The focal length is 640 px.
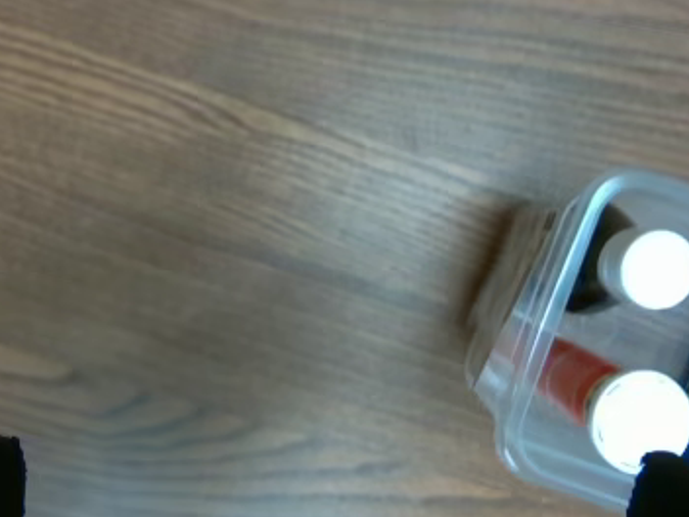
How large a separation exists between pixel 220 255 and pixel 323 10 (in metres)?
0.14

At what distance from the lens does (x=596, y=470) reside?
0.899 ft

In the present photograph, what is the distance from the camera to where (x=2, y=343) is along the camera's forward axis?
1.068 feet

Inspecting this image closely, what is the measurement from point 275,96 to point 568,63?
6.29 inches

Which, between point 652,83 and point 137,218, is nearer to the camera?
point 137,218

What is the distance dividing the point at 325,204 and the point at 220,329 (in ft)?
0.28

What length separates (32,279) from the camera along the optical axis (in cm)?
32.5

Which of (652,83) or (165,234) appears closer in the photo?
(165,234)

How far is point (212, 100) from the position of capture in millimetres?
327

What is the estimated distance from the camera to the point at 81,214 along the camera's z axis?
0.32 metres

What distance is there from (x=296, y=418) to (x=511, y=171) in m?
0.18

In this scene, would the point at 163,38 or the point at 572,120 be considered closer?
the point at 163,38

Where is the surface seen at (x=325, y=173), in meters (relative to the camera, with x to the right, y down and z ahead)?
(-0.010, -0.045, 0.336)

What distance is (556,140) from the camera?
1.142 ft

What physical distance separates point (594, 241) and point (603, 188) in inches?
0.87

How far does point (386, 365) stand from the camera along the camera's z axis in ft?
1.14

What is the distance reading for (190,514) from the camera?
34.3cm

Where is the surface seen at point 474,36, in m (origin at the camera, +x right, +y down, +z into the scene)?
(0.069, -0.119, 0.339)

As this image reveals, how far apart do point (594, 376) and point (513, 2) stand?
20.9 centimetres

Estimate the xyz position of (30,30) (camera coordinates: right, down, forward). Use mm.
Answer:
(-160, -116, 314)

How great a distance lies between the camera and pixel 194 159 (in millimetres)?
328
